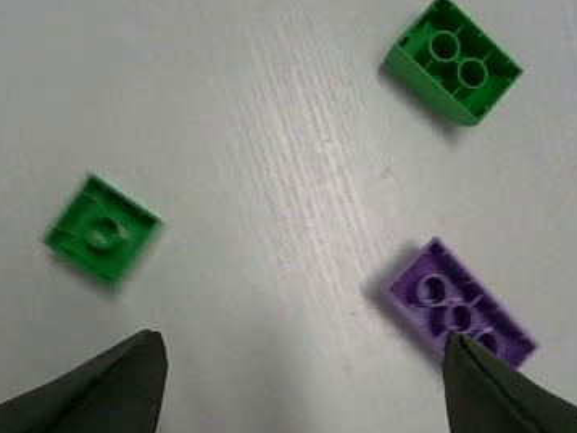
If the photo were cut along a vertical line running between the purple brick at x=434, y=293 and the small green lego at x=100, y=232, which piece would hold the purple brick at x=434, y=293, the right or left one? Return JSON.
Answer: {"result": "right"}
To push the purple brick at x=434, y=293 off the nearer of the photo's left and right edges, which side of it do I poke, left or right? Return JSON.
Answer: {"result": "left"}
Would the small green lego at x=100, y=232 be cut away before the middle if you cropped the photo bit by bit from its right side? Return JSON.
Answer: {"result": "no"}
